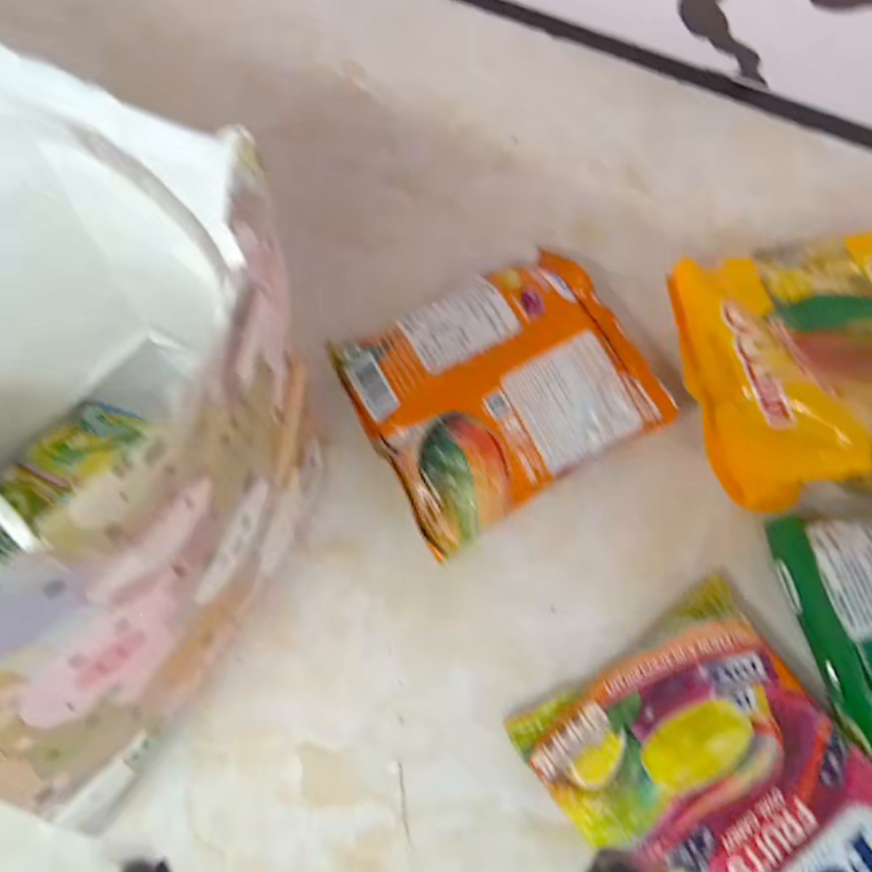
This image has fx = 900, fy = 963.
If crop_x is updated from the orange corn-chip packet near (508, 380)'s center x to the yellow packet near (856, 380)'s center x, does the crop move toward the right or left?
right

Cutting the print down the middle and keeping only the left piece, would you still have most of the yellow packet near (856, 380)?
no

